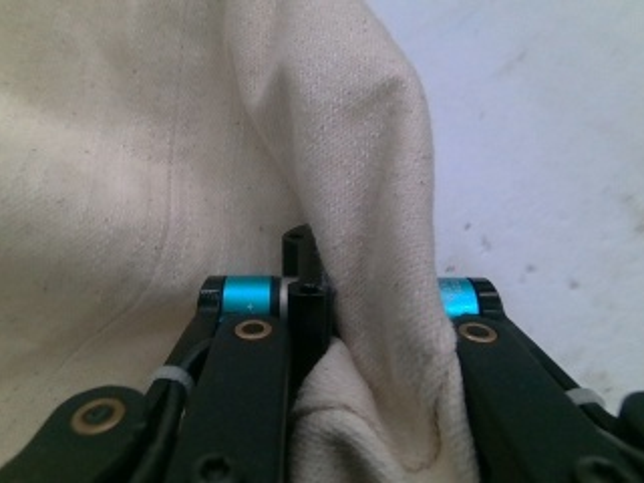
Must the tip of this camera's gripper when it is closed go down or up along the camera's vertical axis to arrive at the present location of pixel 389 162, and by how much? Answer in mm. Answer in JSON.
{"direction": "up", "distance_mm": 22}

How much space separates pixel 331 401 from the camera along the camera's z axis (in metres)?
0.073

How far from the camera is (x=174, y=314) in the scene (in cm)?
12.7

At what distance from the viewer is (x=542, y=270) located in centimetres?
15.4

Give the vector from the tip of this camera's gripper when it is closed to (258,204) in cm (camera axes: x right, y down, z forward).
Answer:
(-2.3, -1.9, 2.6)

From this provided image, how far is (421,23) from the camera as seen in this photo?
0.777 feet

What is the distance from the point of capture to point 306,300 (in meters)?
0.084

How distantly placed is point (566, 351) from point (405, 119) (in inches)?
3.89

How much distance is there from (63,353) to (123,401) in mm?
77

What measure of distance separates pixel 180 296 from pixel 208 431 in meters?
0.077

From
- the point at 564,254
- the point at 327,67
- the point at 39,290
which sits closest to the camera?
the point at 327,67

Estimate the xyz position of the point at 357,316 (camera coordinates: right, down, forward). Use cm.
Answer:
(0.7, 1.5, 8.5)

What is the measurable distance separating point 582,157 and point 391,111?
13.6 cm

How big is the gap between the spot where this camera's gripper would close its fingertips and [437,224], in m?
0.065

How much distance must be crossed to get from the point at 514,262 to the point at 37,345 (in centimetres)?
15.2

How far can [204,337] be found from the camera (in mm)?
78

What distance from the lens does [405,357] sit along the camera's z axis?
73 mm

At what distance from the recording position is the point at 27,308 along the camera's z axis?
0.367 feet

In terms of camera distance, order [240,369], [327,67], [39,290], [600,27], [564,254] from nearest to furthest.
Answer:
[240,369] < [327,67] < [39,290] < [564,254] < [600,27]

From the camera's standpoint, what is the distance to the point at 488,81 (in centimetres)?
21.0

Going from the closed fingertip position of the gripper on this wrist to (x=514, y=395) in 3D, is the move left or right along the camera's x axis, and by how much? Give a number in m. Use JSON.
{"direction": "right", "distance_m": 0.024}

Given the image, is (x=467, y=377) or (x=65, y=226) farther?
(x=65, y=226)

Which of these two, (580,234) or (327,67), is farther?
(580,234)

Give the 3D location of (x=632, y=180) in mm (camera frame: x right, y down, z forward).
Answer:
(122, -24, 178)

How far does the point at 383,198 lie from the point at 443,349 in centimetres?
2.9

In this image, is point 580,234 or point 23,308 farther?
point 580,234

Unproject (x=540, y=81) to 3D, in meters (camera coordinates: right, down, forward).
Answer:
(0.102, -0.075, 0.211)
